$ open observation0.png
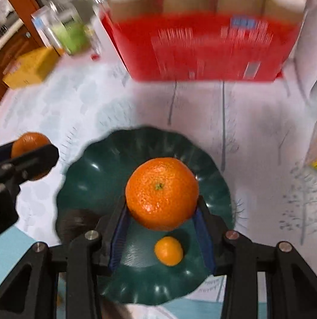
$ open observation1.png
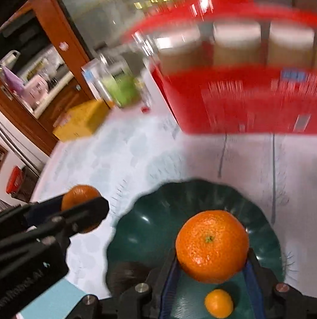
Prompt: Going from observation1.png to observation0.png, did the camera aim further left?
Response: no

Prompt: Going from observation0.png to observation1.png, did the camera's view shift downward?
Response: no

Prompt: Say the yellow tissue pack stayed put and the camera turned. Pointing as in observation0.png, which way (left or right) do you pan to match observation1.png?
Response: left

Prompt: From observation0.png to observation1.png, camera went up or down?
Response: up

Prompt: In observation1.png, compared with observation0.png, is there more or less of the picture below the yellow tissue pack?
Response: less

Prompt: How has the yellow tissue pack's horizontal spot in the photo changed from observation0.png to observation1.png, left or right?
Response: right

